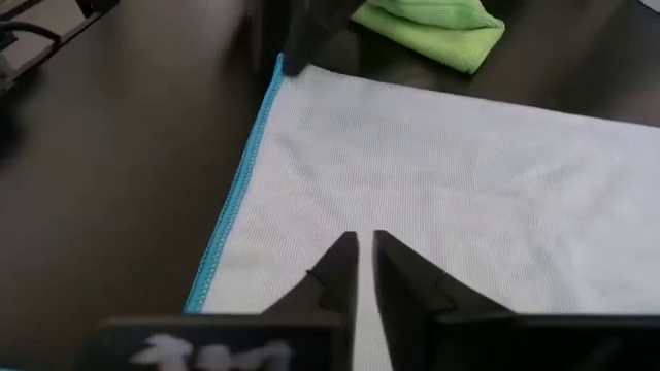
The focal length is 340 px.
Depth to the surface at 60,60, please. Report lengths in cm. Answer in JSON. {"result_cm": 23.1}
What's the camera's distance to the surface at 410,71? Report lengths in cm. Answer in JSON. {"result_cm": 25.5}
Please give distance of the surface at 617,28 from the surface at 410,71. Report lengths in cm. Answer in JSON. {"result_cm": 23.3}
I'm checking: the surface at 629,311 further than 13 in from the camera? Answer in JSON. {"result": false}
